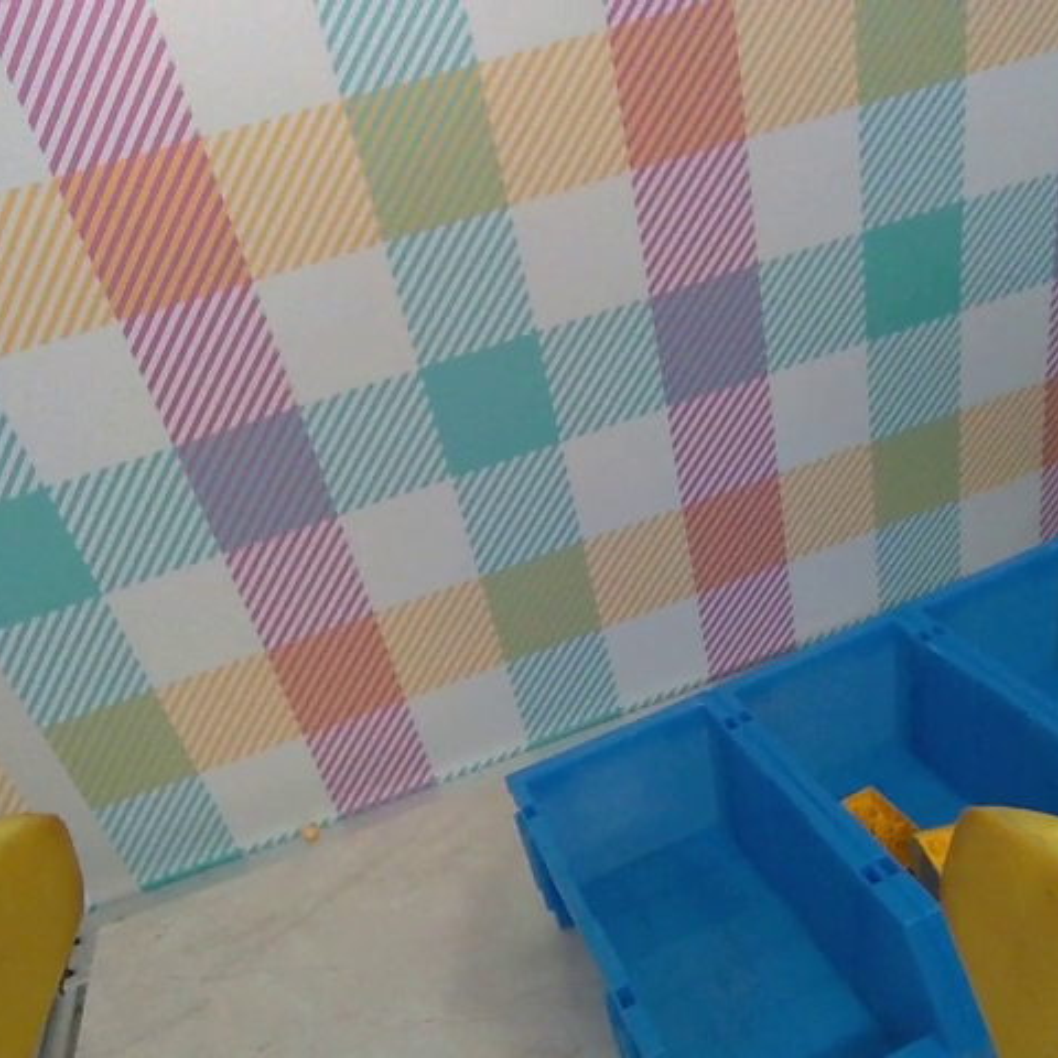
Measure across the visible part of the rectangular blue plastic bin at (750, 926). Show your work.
Physical span: about 15.8 cm
Opposite edges: (604, 976), (884, 857)
Apparent span = sqrt((884 - 604)^2 + (976 - 857)^2) = 304 px
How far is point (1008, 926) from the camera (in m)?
0.082
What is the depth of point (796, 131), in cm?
60.0
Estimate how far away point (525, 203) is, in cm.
57.2
